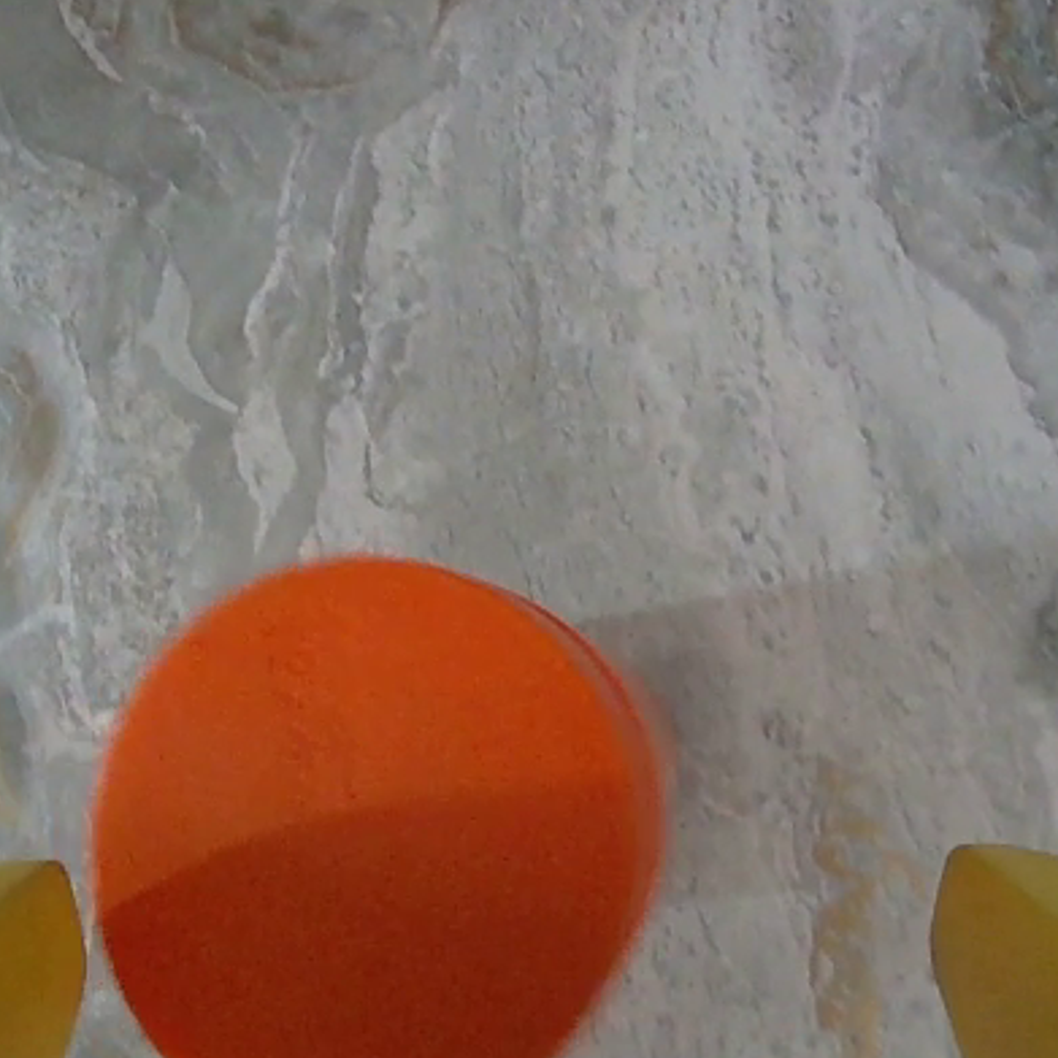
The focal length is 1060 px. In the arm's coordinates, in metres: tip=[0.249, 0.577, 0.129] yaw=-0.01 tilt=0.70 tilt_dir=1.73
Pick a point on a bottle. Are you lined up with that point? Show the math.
Bottle: pixel (374, 842)
Where the gripper would land, going straight down: (517, 896)
Offset right in the image ≈ -0.014 m
Offset up in the image ≈ 0.005 m
Image right, in the arm's axes = (cos(yaw), sin(yaw)) = (cos(-0.01), sin(-0.01)) = (1.000, -0.010)
Image up, in the arm's axes = (-sin(yaw), cos(yaw)) = (0.010, 1.000)
Move = offset right · image right + offset up · image up = -0.014 · (1.000, -0.010) + 0.005 · (0.010, 1.000) = (-0.014, 0.005) m
New position = tip + move = (0.249, 0.577) + (-0.014, 0.005) = (0.235, 0.582) m
Distance to move = √((-0.014)² + 0.005²) = 0.015 m
Lined up (within 0.02 m)? 0.015 < 0.02, so yes
